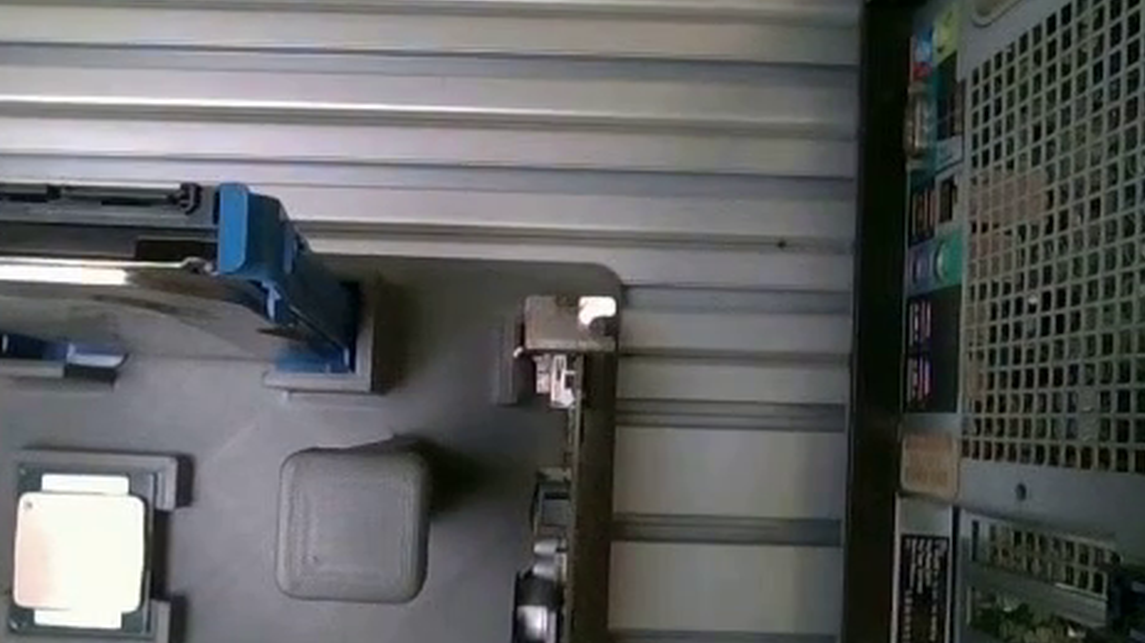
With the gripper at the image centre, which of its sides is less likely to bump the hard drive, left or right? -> right
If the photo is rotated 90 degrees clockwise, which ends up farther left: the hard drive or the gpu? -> the gpu
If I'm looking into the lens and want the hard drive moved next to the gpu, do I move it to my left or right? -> left
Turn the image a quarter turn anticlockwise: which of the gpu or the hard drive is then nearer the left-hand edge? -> the hard drive
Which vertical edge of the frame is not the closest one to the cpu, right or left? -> right
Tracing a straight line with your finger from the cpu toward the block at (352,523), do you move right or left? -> right
